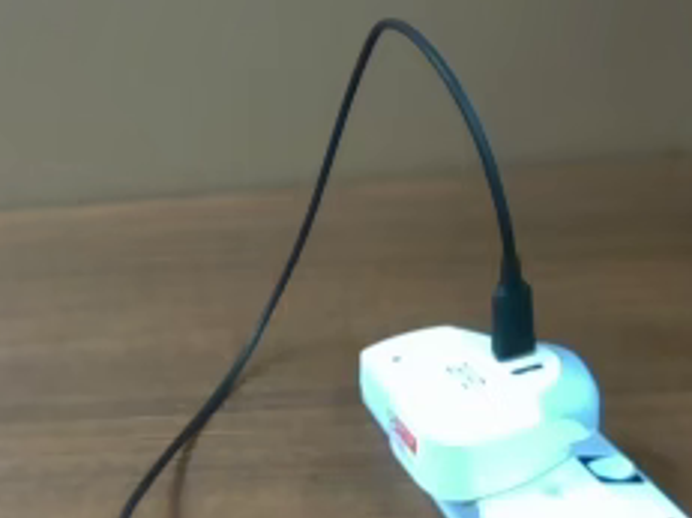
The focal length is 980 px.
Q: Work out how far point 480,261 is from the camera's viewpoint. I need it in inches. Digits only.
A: 20.8
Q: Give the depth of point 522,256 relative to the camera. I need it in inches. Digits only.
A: 21.0
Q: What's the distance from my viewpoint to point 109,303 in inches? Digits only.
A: 20.1
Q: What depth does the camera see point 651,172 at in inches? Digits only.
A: 24.3
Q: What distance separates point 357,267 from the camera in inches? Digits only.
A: 20.8
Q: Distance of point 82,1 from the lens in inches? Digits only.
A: 22.3
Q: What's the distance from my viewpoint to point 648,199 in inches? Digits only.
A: 23.0
